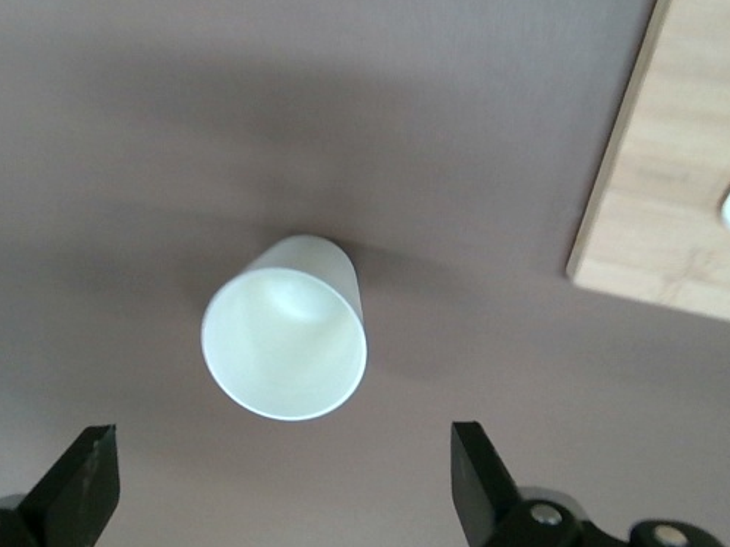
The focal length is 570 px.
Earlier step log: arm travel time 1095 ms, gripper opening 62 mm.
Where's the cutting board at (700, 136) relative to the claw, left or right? right
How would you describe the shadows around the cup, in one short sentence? They are soft and blurry, spreading out over the surface behind it.
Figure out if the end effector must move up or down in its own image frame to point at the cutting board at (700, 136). up
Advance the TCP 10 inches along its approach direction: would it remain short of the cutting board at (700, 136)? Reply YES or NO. NO.
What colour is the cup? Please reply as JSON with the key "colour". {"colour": "white"}
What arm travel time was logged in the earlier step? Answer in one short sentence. The logged arm travel time was 1095 ms.
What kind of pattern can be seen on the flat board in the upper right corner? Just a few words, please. Pale wood grain
